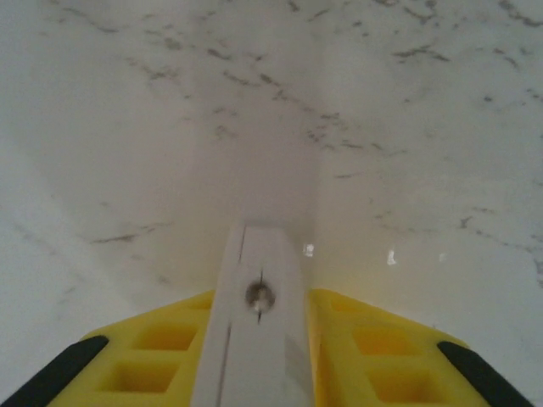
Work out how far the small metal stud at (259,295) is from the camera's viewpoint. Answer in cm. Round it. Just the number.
6

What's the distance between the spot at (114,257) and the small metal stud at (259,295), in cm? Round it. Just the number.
5

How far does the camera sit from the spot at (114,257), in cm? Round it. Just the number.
9

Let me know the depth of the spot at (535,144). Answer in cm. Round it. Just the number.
7

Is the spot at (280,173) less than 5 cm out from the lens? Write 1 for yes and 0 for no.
0

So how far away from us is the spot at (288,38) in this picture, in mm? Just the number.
63

